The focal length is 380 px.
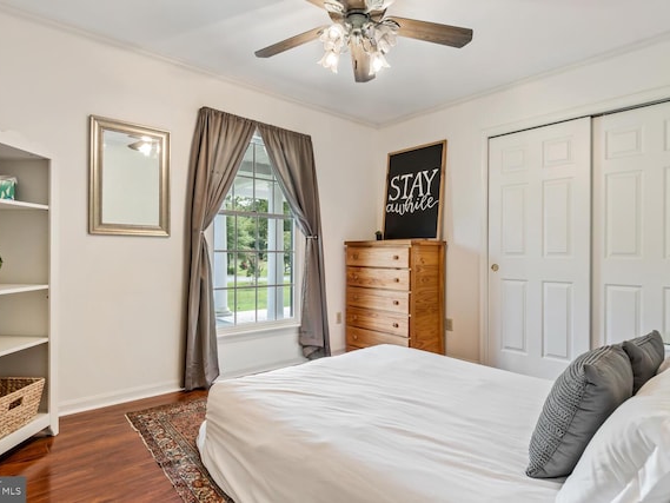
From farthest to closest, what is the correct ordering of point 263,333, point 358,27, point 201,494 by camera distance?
point 263,333
point 358,27
point 201,494

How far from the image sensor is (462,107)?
373cm

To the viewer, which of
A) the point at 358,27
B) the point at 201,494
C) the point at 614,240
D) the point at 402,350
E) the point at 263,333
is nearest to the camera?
the point at 201,494

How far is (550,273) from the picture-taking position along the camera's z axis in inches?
125

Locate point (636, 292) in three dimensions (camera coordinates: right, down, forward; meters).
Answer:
(2.11, 0.29, 2.78)

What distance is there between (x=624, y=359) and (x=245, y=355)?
9.24 ft

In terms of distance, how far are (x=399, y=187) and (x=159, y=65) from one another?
2554 mm

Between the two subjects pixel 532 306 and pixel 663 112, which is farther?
pixel 532 306

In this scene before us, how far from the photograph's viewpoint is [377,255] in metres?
3.73

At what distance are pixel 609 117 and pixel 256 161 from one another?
2.86 metres

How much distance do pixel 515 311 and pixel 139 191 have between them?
321 cm

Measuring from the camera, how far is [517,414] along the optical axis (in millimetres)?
1478

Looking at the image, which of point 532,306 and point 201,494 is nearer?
point 201,494

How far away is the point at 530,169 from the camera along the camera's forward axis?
10.9 ft

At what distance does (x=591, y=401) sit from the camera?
1.04 meters

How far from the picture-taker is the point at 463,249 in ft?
12.2

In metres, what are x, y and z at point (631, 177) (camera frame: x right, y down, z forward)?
(2.10, -0.53, 2.80)

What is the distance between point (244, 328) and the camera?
11.2ft

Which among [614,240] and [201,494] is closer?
[201,494]

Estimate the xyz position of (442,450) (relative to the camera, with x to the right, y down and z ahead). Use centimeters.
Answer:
(32, 60, 118)

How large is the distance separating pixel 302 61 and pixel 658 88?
249 cm

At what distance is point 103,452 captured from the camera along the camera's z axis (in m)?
2.00

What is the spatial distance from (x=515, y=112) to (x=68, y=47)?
3444 mm
